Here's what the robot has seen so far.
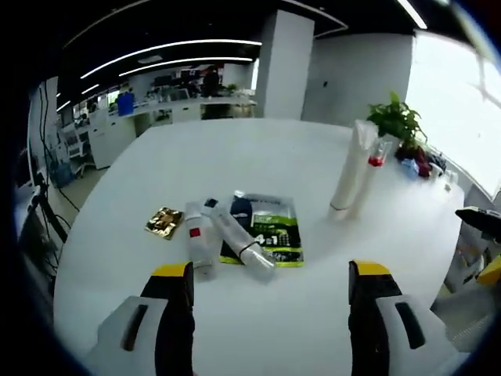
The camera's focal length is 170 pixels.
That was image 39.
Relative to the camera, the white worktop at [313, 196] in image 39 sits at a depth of 13.9 inches.
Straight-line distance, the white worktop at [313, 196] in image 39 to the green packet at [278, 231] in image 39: 5.4 inches.
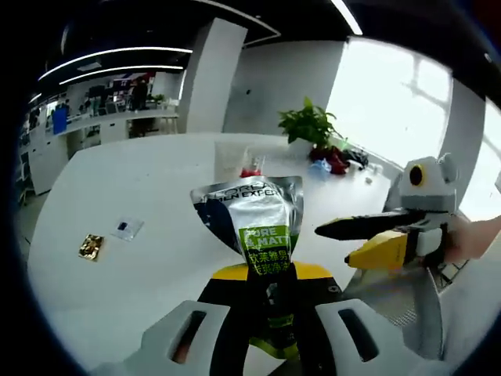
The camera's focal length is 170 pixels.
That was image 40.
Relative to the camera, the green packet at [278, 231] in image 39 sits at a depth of 10.2 inches.
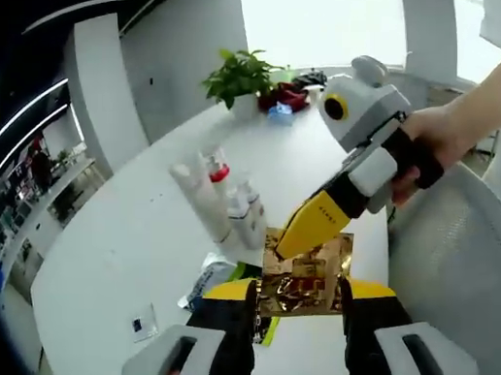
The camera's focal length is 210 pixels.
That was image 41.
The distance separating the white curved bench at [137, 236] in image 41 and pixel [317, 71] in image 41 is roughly 60.7 inches.
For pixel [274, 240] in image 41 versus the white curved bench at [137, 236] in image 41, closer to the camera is pixel [274, 240] in image 41.
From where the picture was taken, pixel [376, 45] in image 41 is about 57.0 inches away.
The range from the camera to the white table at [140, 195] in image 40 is 13.8 inches.
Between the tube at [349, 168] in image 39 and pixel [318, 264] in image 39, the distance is 5.9 inches.
